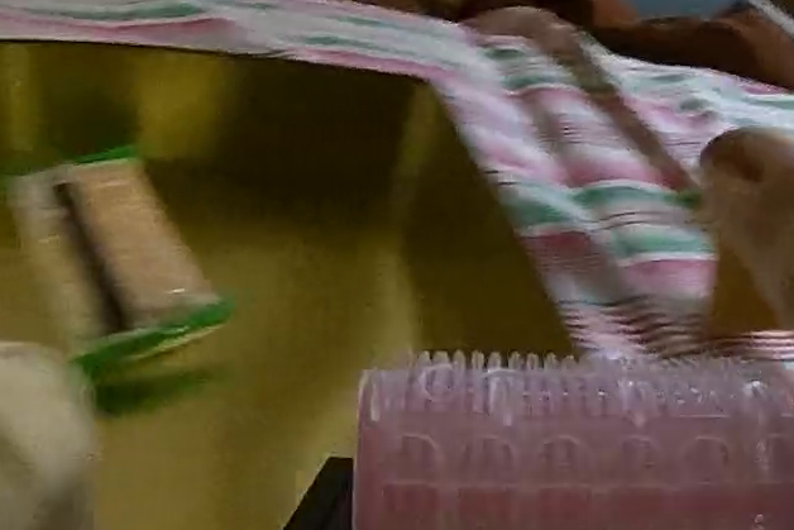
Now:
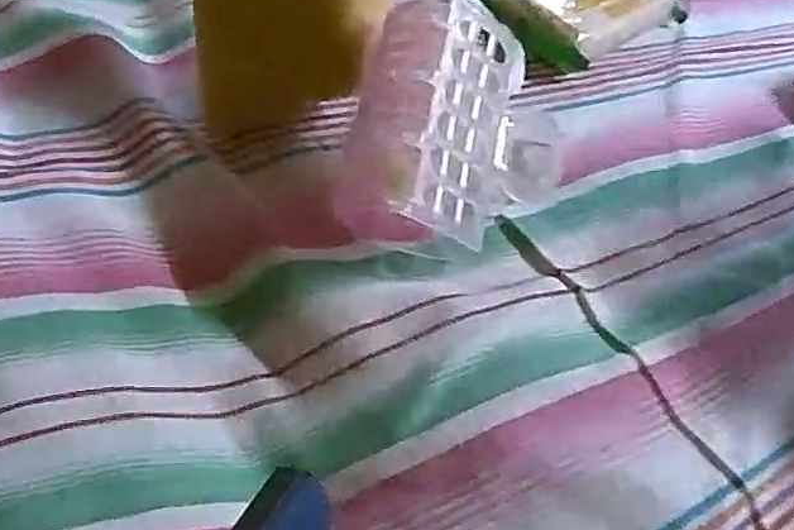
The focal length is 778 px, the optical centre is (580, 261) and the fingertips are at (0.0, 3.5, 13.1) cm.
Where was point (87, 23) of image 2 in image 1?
[568, 219]
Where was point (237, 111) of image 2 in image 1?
[720, 324]
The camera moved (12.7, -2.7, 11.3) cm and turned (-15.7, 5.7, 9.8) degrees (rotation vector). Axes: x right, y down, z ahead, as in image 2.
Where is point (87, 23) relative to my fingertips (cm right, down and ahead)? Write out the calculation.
Match in image 1: (568, 219)
Lens distortion: too large to triangulate
Depth ≈ 22.5 cm
Right of the camera ≈ -17.4 cm
Down from the camera ≈ -8.4 cm
Offset = (right, down, depth) − fingertips = (-17.4, -8.4, 22.5) − (0.0, 3.5, 13.1) = (-17.4, -11.9, 9.4) cm
Would closing now pinch that exact spot? no
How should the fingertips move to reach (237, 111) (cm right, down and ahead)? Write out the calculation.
Match in image 1: (720, 324)
Lens distortion: too large to triangulate
Depth ≈ 20.8 cm
Right of the camera ≈ -10.0 cm
Down from the camera ≈ -4.3 cm
Offset = (right, down, depth) − fingertips = (-10.0, -4.3, 20.8) − (0.0, 3.5, 13.1) = (-10.0, -7.8, 7.7) cm
Would closing now pinch that exact spot? no
